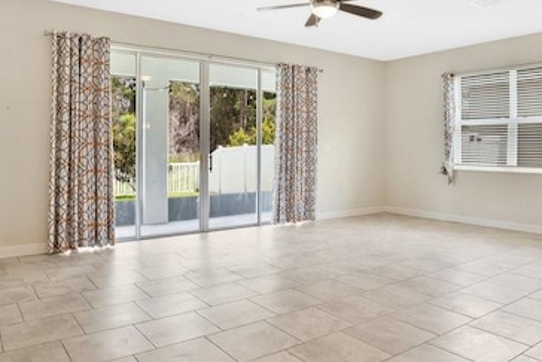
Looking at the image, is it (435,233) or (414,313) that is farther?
(435,233)

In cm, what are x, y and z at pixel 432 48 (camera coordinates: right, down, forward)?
(265, -217, 684)

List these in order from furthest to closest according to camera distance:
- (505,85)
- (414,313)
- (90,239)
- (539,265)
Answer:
1. (505,85)
2. (90,239)
3. (539,265)
4. (414,313)

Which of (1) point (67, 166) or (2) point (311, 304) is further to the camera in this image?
(1) point (67, 166)

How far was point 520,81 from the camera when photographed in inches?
234

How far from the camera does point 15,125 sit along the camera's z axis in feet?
15.9

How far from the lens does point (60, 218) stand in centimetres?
502

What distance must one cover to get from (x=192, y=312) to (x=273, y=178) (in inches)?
144

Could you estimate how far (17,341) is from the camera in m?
2.81

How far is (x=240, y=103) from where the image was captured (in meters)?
6.56

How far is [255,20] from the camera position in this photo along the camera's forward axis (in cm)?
549

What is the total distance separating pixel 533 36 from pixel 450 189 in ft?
8.48

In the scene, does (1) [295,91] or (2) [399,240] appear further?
(1) [295,91]

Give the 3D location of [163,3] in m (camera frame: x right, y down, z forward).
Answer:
(-1.22, -2.03, 4.94)

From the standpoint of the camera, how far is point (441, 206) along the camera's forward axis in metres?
7.12

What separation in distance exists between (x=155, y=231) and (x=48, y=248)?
4.53 feet

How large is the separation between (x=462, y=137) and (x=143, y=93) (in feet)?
15.9

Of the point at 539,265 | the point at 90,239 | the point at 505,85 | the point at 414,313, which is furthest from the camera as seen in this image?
the point at 505,85

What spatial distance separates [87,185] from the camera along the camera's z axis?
5.10m

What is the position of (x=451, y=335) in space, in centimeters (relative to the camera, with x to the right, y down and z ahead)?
(116, 98, 276)

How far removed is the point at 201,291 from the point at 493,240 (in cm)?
388

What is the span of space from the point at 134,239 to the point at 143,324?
2.72 metres

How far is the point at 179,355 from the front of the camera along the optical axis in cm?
259
